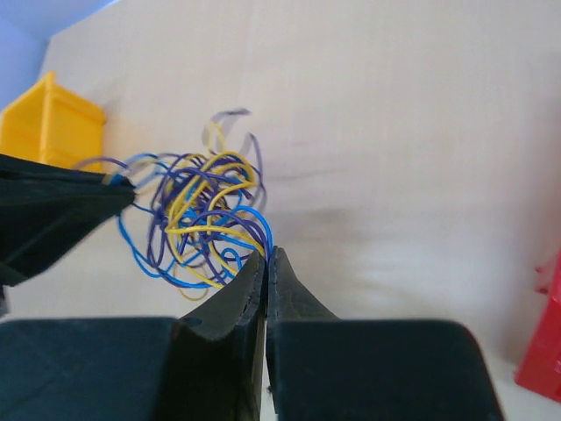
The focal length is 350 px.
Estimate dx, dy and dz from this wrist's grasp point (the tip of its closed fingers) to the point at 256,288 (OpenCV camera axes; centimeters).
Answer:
(-0.2, 0.2, -5.0)

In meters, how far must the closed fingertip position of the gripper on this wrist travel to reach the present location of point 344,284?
0.12

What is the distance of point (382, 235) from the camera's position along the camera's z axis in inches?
9.84

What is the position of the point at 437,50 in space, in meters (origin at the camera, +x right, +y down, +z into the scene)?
(0.121, -0.126, 0.266)

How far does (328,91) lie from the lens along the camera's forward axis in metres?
0.31

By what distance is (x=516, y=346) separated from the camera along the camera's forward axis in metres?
0.20

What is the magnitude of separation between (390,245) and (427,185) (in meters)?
0.05

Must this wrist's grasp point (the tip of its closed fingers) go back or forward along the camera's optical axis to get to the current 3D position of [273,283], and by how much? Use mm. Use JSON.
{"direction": "back", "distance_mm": 47}

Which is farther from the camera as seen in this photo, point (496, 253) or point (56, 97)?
point (56, 97)

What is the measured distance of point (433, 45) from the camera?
0.27 m

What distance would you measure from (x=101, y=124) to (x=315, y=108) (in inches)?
12.92

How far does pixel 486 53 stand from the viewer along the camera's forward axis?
0.808 feet

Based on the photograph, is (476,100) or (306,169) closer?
(476,100)

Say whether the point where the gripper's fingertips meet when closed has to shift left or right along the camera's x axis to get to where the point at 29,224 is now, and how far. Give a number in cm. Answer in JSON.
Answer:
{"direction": "left", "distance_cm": 13.7}

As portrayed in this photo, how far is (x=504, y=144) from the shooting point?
0.23 metres

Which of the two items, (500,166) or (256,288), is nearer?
(256,288)

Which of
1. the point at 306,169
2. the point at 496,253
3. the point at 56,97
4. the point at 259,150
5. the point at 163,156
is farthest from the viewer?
the point at 56,97

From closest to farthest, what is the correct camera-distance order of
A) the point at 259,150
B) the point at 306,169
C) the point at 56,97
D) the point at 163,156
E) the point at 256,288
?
1. the point at 256,288
2. the point at 306,169
3. the point at 259,150
4. the point at 163,156
5. the point at 56,97

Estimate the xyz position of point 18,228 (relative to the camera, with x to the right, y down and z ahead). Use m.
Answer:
(-0.146, 0.009, 0.190)

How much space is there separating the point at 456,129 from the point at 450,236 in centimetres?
7.7

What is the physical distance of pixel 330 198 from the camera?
0.28 metres

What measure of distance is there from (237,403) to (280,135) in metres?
0.28

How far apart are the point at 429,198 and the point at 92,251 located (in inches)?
15.14

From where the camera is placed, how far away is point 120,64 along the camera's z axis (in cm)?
51.0

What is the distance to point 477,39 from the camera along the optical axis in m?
0.25

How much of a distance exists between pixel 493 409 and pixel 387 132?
261mm

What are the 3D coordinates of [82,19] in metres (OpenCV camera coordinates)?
(-0.360, -0.349, 0.618)
